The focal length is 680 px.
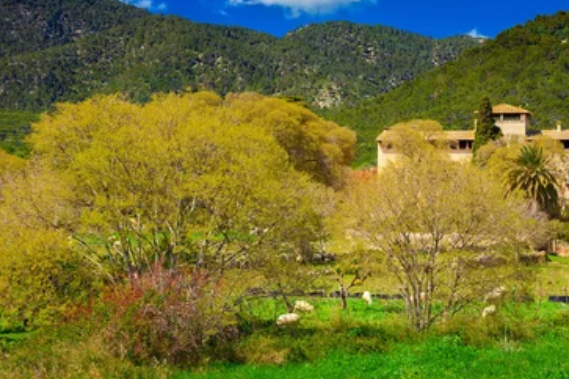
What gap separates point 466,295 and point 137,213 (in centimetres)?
1052

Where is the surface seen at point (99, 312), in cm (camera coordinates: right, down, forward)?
(-412, 275, 1536)

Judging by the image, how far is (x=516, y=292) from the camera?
22.9 metres

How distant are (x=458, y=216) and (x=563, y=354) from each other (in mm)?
6735

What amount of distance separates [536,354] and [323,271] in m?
15.4

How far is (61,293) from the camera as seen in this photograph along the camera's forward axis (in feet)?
72.5

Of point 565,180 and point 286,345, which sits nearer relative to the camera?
point 286,345

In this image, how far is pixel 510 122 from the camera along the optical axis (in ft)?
208

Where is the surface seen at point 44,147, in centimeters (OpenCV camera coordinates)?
(-959, -167, 2742)

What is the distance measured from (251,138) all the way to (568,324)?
35.7ft

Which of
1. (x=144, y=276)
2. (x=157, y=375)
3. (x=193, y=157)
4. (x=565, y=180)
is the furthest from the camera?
(x=565, y=180)

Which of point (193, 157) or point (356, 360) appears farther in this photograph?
point (193, 157)

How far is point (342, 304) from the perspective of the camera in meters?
28.3

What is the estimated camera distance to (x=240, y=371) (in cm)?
1454

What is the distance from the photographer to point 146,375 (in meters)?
14.0

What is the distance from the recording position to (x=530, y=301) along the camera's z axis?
2520 centimetres

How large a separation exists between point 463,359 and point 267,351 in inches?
179

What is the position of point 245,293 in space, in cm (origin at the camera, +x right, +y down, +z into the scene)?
(-118, 316, 2069)

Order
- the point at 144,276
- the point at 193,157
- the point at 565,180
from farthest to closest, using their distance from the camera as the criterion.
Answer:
the point at 565,180 > the point at 193,157 > the point at 144,276

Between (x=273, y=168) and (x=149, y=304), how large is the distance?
825 centimetres

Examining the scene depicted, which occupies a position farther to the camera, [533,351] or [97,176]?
[97,176]

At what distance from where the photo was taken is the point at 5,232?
75.7ft

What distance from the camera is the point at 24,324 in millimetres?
24086
